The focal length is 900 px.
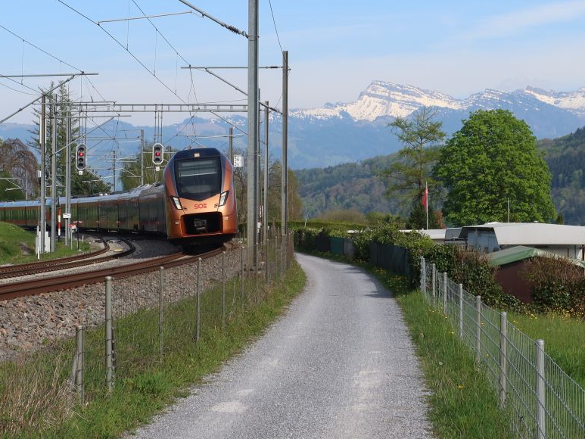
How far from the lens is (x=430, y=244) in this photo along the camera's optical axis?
38.8 metres

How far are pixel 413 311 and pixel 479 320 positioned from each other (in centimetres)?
1038

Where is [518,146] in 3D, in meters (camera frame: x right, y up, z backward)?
(19.60, 6.33, -77.68)

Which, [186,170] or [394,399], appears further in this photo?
[186,170]

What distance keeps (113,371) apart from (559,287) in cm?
1836

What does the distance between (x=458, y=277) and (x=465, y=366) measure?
48.6 ft

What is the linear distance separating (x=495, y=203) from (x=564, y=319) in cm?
5332

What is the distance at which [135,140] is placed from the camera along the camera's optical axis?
234 feet

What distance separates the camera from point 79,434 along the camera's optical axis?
28.8 ft

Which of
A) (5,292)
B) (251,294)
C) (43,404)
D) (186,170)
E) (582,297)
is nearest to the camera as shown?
(43,404)

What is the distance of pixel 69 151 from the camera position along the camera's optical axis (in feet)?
149

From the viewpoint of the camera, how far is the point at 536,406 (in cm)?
758

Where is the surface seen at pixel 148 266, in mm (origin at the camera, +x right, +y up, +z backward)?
(-4427, -1434, -28064)

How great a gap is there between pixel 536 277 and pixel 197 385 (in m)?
17.0

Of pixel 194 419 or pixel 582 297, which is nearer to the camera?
pixel 194 419

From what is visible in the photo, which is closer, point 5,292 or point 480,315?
point 480,315

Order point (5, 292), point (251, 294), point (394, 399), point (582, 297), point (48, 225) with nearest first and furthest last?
point (394, 399), point (5, 292), point (251, 294), point (582, 297), point (48, 225)

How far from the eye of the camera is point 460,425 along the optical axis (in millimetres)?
9501

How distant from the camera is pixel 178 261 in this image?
29.4 meters

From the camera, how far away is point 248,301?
2086 cm

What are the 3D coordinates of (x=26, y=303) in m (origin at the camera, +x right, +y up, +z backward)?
(-4.91, -1.55, -16.92)

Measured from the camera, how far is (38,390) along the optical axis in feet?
29.7

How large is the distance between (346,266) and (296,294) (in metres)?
23.1
